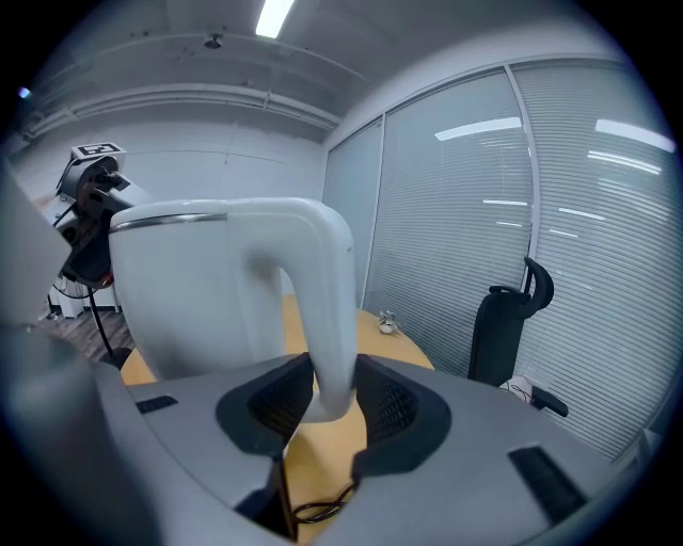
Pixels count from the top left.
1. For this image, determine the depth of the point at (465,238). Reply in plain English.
0.73 m or so.
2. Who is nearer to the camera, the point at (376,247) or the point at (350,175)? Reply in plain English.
Looks like the point at (376,247).
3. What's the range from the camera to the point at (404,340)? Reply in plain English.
Looks like 0.60 m.
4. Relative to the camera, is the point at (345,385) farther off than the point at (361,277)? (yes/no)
No
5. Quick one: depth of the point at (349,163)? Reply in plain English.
Around 1.59 m.
